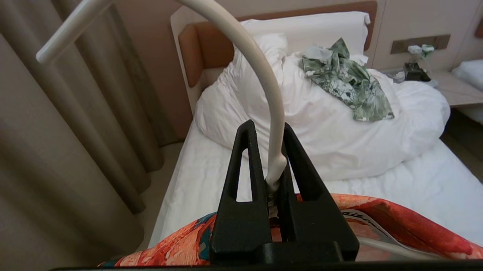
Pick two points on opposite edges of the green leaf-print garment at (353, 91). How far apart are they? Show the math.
True size ≈ 40.7 cm
Edges: (314, 45), (377, 120)
Size in pixels = √((377 − 314)² + (120 − 45)²) = 98 px
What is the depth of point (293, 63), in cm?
102.4
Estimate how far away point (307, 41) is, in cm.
133.0
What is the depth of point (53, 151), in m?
1.211
